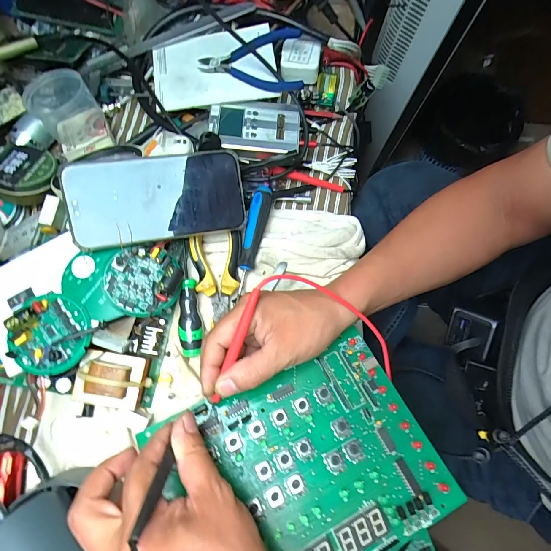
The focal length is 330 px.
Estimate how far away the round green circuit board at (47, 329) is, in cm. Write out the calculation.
Edge pixels: (5, 330), (92, 330)
Actual size ≈ 7.6 cm
Size in pixels = 92 - 5 = 87 px
Depth = focal length × actual size / size in pixels = 330 × 7.6 / 87 = 28.8 cm
